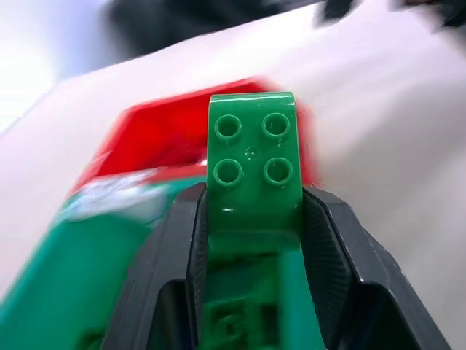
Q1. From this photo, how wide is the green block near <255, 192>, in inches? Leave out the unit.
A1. 1.1

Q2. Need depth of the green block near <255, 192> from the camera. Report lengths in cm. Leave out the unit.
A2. 8.8

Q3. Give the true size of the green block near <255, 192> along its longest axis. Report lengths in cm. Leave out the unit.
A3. 5.3

